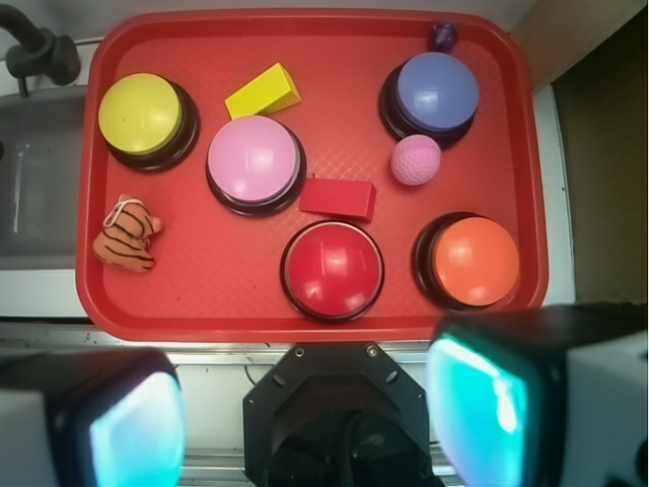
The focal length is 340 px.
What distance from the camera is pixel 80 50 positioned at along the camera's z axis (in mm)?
314

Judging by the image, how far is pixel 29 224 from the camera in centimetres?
30.5

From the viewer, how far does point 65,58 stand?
286mm

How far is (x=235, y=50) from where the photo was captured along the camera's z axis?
30.8cm

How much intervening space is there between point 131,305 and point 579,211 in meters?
0.432

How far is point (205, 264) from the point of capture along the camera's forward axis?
290 mm

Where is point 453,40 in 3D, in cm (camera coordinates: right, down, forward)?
(13.6, -19.5, 29.9)

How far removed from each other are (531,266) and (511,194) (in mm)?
67

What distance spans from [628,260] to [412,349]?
202mm

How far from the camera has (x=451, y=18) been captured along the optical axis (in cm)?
30.1

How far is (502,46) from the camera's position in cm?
30.4

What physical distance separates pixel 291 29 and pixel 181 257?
235mm

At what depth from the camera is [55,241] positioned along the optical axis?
0.300 m

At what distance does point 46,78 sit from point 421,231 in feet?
1.298

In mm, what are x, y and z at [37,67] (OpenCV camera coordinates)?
(-247, -165, 275)

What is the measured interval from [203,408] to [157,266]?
0.129 m

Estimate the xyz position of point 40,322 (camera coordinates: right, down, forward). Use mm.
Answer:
(-246, 67, 288)

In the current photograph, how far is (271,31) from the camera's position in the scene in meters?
0.307
